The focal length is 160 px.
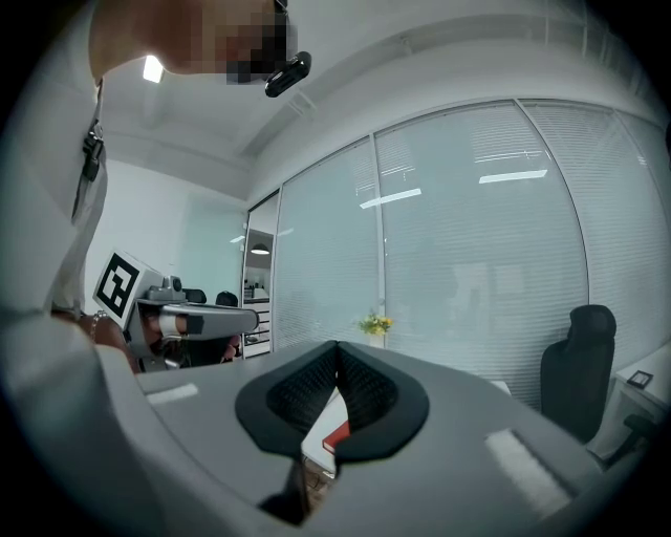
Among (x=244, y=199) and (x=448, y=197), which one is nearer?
(x=448, y=197)

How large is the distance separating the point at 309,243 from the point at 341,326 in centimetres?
65.8

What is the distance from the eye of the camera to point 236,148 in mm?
2007

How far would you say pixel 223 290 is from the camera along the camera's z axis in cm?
182.6

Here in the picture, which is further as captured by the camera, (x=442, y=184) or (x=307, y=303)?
(x=307, y=303)

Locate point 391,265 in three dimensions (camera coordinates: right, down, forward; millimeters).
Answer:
(280, 19, 824)

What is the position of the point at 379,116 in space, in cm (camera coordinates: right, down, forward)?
(31.6, -115.8, 97.7)

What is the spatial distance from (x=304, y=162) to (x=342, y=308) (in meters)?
1.44

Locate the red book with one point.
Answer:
(332, 435)

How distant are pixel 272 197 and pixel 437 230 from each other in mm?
1900

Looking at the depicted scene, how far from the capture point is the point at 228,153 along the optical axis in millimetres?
1945

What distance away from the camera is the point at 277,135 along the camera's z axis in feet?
6.66

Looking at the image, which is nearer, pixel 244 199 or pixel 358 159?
pixel 358 159

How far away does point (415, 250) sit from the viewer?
757 millimetres

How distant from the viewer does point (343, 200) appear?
1.08 m

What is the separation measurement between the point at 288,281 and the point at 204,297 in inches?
34.61

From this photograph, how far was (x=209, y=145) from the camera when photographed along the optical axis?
5.542ft

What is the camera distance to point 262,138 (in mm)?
2053
